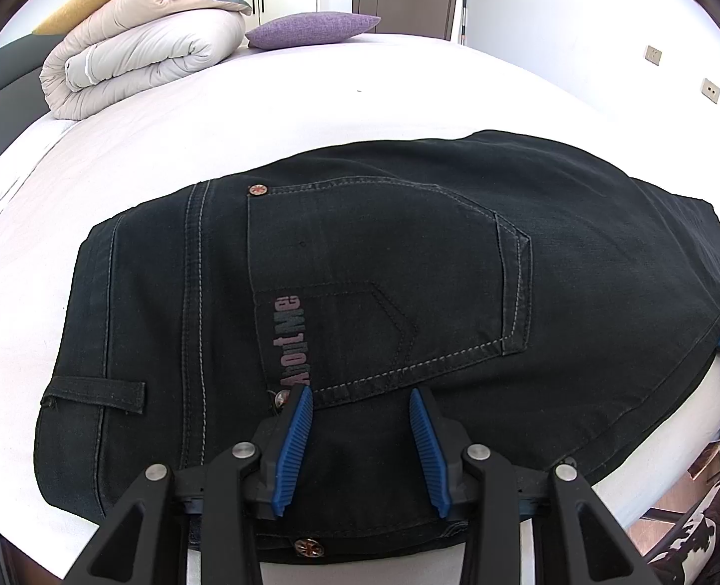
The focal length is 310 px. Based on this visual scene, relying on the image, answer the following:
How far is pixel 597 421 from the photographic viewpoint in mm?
106

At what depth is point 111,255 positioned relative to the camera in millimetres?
122

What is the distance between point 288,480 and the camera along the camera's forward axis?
0.225 feet

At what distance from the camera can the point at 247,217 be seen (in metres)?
0.141

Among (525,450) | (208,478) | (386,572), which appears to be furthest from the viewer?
(525,450)

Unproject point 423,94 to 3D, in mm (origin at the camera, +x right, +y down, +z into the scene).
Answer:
(90, -287, 368)

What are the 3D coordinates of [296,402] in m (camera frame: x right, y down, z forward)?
(-0.021, 0.037, 0.097)

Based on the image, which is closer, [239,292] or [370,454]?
[370,454]

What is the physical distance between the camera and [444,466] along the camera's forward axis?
67 mm

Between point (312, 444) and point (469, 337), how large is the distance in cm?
7.8

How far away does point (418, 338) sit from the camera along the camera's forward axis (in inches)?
4.87

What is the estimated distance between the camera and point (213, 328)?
0.387 ft

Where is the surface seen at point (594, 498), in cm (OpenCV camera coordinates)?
(5.9, 4.9, 4.6)

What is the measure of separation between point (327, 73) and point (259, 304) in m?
0.512

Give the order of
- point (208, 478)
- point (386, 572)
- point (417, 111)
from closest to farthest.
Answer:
point (208, 478) → point (386, 572) → point (417, 111)

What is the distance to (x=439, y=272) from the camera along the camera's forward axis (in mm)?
137

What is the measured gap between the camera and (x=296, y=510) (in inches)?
3.42

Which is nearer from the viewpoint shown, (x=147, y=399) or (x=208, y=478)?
(x=208, y=478)

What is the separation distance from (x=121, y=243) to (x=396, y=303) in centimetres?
14.7

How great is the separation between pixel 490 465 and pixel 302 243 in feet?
0.369

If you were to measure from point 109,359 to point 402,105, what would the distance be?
38.3cm

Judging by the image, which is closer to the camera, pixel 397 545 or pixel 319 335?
pixel 397 545

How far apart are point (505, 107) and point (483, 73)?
0.928ft
